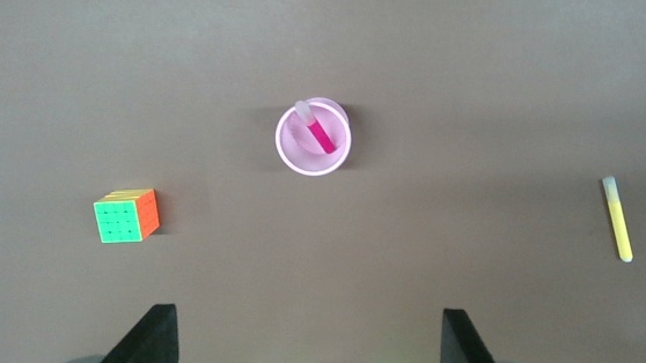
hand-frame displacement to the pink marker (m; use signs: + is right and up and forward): (-0.030, 0.094, 0.392)
